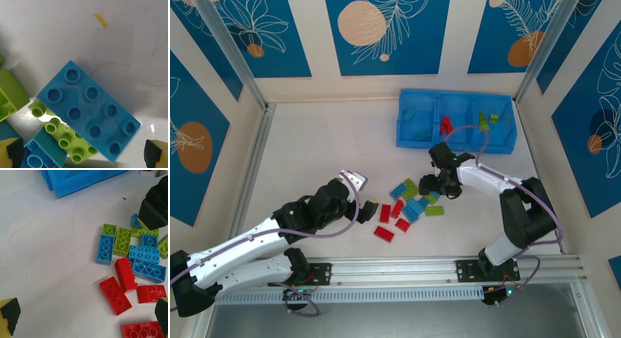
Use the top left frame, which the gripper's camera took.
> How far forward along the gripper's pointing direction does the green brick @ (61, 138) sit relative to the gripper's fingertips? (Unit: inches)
I'd say 0.7 in.
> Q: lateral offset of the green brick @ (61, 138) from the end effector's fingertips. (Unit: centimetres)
1.7 cm to the left or so.
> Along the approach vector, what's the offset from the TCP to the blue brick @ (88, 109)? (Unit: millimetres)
10 mm from the fingertips.
